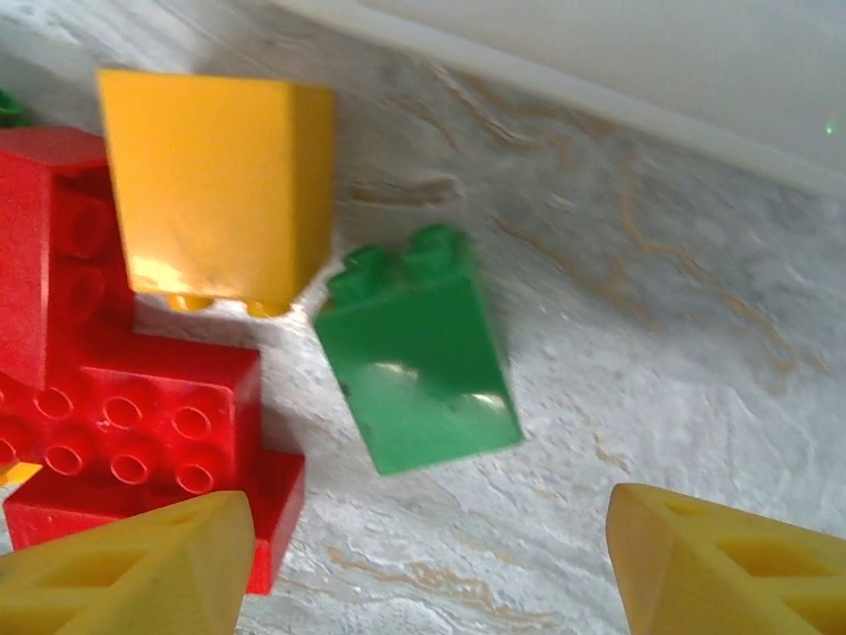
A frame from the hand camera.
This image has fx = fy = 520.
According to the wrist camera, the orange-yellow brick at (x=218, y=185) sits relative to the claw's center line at 55 millimeters up.
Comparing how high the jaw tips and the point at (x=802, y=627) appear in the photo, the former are higher.
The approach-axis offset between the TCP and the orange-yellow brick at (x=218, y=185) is 20 millimeters.
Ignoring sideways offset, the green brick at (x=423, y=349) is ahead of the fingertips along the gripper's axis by 16 millimeters.
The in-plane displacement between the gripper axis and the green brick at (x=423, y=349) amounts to 1 millimeter left and 25 millimeters up.
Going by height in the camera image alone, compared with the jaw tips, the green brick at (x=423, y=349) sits higher.
